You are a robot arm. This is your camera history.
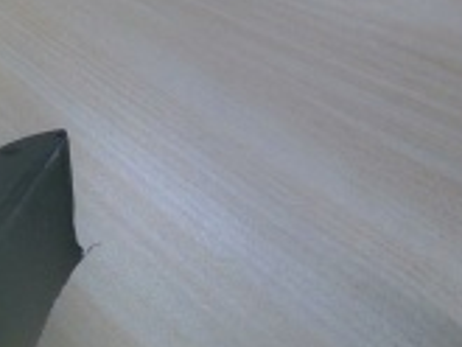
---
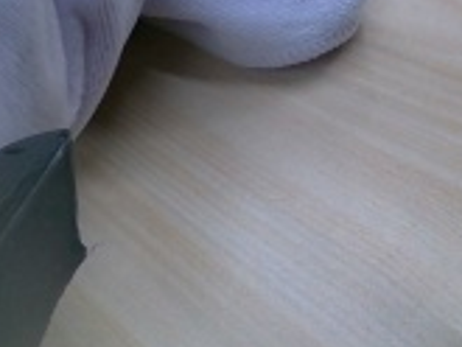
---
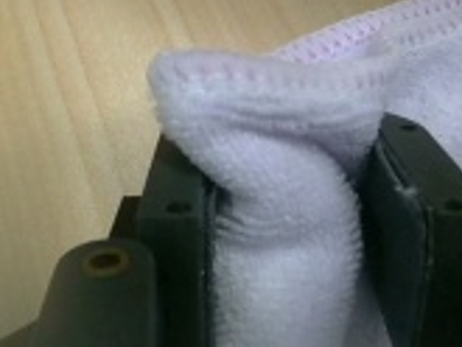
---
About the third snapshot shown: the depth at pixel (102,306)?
approximately 2.5 inches

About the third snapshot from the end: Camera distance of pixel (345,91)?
approximately 7.0 inches

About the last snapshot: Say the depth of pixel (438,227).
approximately 2.8 inches

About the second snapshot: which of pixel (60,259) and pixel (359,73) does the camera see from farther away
pixel (359,73)

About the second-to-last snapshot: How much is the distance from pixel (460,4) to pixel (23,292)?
approximately 6.6 inches

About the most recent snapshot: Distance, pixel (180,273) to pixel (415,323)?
approximately 1.1 inches

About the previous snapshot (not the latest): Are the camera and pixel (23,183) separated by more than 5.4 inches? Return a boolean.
false

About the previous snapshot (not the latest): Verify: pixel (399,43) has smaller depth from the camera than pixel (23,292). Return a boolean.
false

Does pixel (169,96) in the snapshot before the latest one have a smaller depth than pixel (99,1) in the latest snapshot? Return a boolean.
false

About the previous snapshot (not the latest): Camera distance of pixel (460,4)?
approximately 7.6 inches

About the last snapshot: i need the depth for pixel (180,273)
approximately 2.9 inches

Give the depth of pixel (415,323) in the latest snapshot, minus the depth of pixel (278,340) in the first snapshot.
-2.7 inches

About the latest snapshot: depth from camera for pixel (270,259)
approximately 3.3 inches

